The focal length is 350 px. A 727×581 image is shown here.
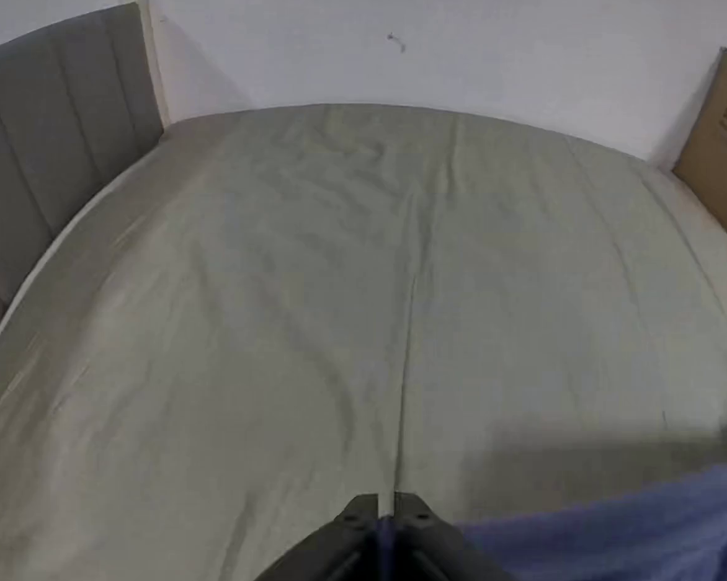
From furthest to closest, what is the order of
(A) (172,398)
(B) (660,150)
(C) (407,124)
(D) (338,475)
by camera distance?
(B) (660,150) > (C) (407,124) > (A) (172,398) > (D) (338,475)

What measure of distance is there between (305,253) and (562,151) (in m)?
0.658

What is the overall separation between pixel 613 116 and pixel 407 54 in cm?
57.8

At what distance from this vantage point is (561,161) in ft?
2.102

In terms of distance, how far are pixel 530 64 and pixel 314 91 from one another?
0.525 meters

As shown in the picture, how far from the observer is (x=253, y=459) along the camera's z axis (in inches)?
8.89

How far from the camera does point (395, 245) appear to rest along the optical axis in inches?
15.52

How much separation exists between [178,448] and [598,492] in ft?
1.084

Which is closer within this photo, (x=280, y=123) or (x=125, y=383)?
(x=125, y=383)

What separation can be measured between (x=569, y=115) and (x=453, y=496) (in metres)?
0.974

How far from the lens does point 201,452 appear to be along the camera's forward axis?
0.746 ft

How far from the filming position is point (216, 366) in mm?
281

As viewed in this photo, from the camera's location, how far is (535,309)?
333 millimetres

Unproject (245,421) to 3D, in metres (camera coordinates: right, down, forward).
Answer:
(-0.092, 0.097, 0.247)

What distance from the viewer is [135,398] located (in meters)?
0.257

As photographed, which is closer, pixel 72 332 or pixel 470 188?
pixel 72 332

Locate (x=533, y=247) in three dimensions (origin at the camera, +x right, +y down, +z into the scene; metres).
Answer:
(0.211, -0.060, 0.409)

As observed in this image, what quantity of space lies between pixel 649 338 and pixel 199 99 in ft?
3.427

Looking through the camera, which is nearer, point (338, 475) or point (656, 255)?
point (338, 475)

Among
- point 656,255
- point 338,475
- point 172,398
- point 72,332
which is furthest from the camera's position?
point 656,255

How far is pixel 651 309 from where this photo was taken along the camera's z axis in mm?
346

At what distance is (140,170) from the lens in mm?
580

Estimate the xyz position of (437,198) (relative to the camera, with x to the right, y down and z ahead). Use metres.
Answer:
(0.099, -0.130, 0.474)
